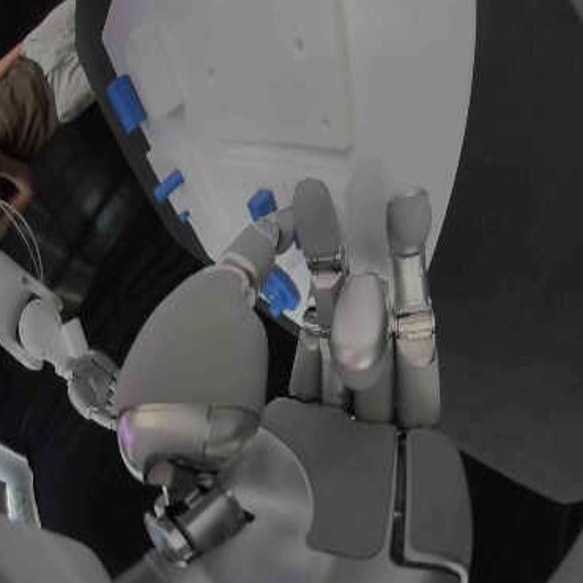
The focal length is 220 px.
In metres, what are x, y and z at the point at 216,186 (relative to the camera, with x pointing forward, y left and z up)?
(0.199, 0.076, 0.085)

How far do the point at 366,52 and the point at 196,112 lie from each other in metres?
0.14

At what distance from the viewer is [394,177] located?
0.09 m

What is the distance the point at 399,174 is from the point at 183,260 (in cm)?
127.7

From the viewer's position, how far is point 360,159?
9.7 centimetres

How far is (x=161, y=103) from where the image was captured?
0.461 ft

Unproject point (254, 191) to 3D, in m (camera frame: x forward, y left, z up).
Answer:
(0.160, 0.029, 0.063)

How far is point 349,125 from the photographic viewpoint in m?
0.08

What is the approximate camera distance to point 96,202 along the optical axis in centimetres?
71.4

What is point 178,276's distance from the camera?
3.781 feet

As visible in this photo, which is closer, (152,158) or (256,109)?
(256,109)

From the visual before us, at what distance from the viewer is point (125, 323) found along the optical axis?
98.0 cm

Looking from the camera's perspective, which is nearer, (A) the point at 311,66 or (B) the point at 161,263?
(A) the point at 311,66

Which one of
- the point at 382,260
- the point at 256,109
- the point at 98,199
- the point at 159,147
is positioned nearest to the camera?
the point at 256,109

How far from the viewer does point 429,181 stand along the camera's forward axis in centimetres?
8.0

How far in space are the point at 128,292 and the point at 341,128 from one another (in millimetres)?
1370

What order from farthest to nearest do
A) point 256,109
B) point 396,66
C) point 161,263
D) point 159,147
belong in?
point 161,263 > point 159,147 > point 256,109 > point 396,66

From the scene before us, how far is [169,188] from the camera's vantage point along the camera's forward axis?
0.693 ft

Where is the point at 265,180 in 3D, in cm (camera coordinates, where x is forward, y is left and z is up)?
(14.0, 1.8, 6.2)

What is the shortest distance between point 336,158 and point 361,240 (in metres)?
0.04

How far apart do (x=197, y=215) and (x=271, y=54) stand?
0.24 metres

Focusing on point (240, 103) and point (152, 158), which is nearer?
point (240, 103)

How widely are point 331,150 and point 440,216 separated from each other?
62mm
